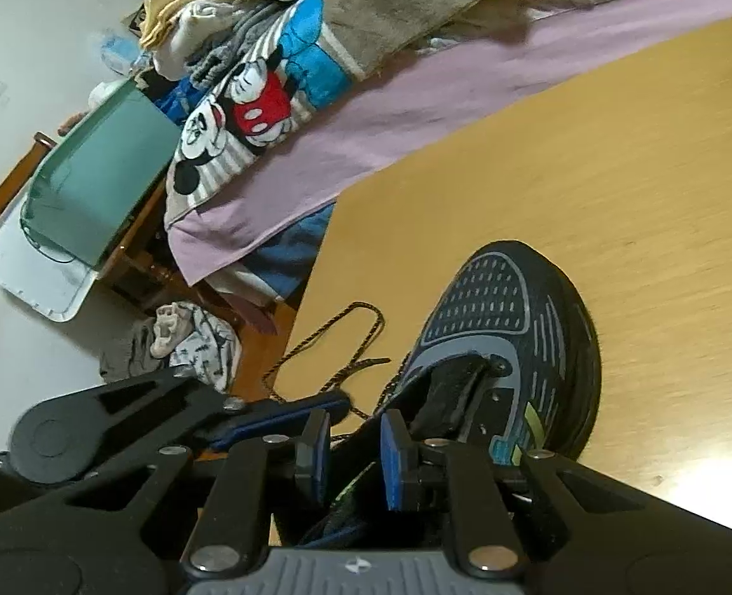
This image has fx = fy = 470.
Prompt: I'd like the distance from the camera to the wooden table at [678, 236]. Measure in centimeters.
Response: It's about 23.4 cm away.

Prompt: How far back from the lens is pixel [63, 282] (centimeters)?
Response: Depth: 126.6 cm.

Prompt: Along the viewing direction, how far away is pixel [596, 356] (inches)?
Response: 9.0 in.

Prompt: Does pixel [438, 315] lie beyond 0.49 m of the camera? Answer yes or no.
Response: no

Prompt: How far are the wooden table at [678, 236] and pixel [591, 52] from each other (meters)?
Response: It's about 0.278 m.

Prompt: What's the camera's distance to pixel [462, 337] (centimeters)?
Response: Estimated at 22.7 cm.

